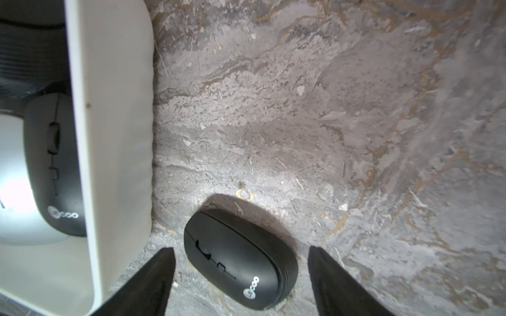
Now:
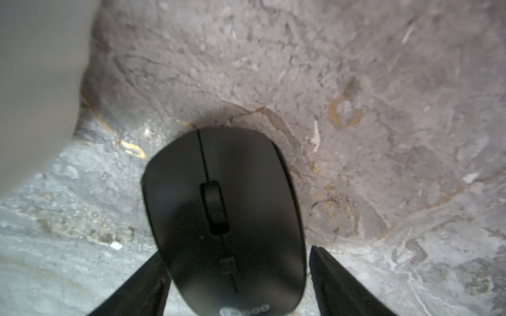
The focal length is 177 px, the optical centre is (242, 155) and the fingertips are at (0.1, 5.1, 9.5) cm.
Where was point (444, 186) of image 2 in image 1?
[331, 216]
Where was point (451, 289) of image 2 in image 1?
[436, 305]
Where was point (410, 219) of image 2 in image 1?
[328, 242]
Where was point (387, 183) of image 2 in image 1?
[292, 222]
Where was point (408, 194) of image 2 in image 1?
[311, 226]
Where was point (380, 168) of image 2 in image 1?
[282, 215]
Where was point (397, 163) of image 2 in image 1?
[289, 210]
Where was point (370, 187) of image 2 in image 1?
[284, 227]
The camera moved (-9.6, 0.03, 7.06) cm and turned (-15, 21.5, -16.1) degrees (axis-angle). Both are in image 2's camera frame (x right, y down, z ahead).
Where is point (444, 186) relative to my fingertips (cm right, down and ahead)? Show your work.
Match in image 1: (331, 216)
Lens distortion: small
Corrected for the turn = (331, 216) rotated by (15, -21.5, 16.1) degrees = (245, 175)
Disparity in x = 245 - 444 = -199 px
Pixels from centre = 245 - 242 = 3 px
Depth = (focal length · move right - pixels from centre · move ahead) / disparity = (177 · (-9.6) - 3 · 7.06) / (-199) = (-1699.2 - 21.18) / (-199) = -1720.38 / (-199) = 8.6 cm
Right of the camera = (x - centre x) · depth / focal length = (444 - 242) · 8.6 / 177 = 9.8 cm
Down from the camera = (y - centre y) · depth / focal length = (186 - 155) · 8.6 / 177 = 1.5 cm
From the fingertips = (right, down, depth) - fingertips = (9.8, 1.5, 8.6) - (0.1, 5.1, 9.5) = (9.7, -3.6, -0.9) cm
Would closing now pinch that exact spot? no
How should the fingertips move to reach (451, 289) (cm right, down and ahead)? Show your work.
Match in image 1: (436, 305)
Lens distortion: small
Corrected for the turn = (436, 305) rotated by (15, -21.5, 16.1) degrees = (288, 241)
Disparity in x = 288 - 451 = -163 px
Pixels from centre = 288 - 242 = 46 px
Depth = (focal length · move right - pixels from centre · move ahead) / disparity = (177 · (-9.6) - 46 · 7.06) / (-163) = (-1699.2 - 324.76) / (-163) = -2023.96 / (-163) = 12.4 cm
Right of the camera ≈ 14.7 cm
Down from the camera ≈ 8.7 cm
From the fingertips = (right, down, depth) - fingertips = (14.7, 8.7, 12.4) - (0.1, 5.1, 9.5) = (14.6, 3.6, 2.9) cm
Would closing now pinch that exact spot? no
